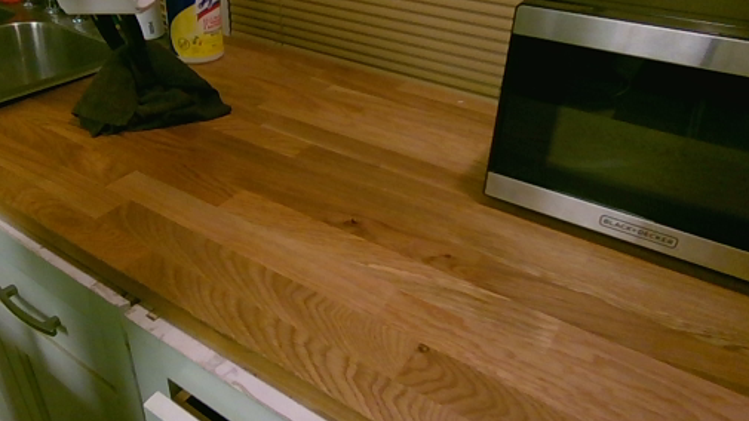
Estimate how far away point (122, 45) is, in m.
0.905
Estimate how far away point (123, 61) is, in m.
0.912
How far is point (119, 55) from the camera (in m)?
0.908
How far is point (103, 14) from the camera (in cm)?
87.1
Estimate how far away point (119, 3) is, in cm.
80.6
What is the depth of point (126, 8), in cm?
80.2
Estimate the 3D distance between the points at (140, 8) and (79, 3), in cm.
13.7
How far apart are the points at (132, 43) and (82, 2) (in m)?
0.093
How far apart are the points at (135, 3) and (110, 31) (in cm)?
12.3
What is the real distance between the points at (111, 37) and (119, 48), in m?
0.020
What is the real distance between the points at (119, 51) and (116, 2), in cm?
10.9
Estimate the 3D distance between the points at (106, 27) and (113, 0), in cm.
7.9
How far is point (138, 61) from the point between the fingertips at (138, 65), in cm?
3.0
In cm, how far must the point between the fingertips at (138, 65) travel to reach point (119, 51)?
3.6
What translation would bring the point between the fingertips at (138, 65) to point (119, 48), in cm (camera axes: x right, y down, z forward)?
-2.5, -2.5, -1.5
